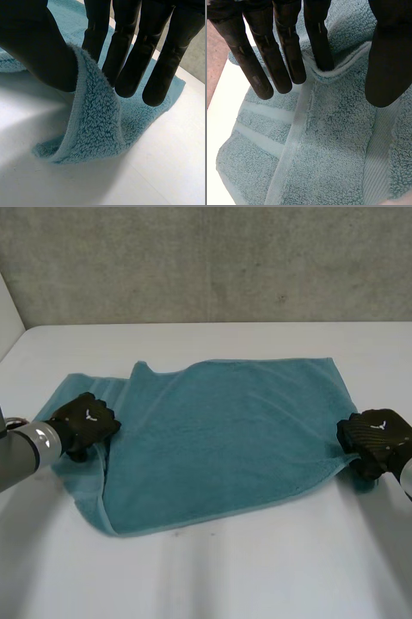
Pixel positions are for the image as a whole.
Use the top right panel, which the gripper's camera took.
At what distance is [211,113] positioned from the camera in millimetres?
477

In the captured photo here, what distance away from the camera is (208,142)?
41.9 centimetres

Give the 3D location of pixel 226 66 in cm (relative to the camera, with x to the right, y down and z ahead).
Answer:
(-26.4, -11.5, 53.8)

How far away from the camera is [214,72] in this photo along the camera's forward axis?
1.763 feet

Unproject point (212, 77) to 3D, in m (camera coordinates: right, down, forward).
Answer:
(-0.305, -0.079, 0.533)

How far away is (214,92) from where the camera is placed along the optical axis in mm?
535

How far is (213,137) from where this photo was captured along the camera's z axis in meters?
0.40

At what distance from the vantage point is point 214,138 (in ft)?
1.30

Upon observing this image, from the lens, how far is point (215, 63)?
53.9cm

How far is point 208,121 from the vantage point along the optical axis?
1.549 feet

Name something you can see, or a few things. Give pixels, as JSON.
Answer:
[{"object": "towel", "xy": [339, 141]}]
